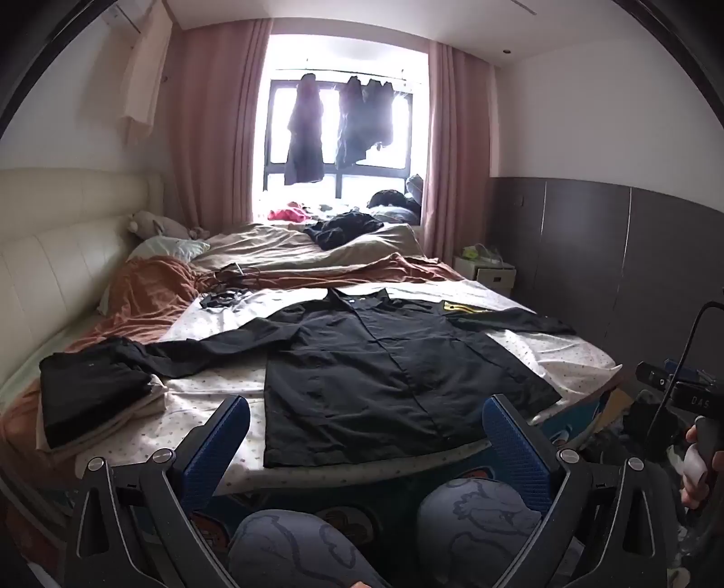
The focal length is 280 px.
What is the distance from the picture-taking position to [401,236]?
5.301 feet

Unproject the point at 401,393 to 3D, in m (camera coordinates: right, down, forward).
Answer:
(0.067, 0.144, 0.482)

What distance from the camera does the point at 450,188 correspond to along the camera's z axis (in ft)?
5.994

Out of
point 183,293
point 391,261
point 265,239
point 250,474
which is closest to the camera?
point 250,474

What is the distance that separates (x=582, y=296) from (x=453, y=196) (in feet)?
3.781

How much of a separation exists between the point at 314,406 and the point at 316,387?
54mm

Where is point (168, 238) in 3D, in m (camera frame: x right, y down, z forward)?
(-0.990, -0.381, 1.110)

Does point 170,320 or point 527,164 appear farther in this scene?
point 527,164

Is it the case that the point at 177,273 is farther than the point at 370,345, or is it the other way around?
the point at 177,273

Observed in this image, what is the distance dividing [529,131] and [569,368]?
6.381ft

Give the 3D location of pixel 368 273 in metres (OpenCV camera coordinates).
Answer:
(0.021, -0.183, 1.264)

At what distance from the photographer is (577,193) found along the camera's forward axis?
1.236 m

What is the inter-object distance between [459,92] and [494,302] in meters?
1.786

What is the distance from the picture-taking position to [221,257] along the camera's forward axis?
4.177 ft

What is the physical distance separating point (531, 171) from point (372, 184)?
1.655 m

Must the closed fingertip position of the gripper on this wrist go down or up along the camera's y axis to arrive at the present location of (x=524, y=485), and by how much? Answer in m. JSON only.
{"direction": "down", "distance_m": 0.025}

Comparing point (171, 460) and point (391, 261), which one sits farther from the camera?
point (391, 261)

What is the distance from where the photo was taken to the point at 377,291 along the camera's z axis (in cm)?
102.9

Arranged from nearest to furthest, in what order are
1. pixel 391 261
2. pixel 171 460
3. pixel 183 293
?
pixel 171 460 → pixel 183 293 → pixel 391 261

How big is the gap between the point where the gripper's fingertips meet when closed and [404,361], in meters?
0.452

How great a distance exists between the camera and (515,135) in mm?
1649

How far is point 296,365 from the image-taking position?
0.555 metres

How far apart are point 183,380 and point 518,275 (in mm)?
2124

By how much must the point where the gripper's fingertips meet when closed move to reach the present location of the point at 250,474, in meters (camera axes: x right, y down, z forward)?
(-0.151, 0.178, 0.171)

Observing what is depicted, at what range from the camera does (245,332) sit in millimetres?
708

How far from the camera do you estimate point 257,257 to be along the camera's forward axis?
1.358m

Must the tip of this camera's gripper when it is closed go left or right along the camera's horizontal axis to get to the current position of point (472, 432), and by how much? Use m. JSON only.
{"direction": "right", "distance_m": 0.172}
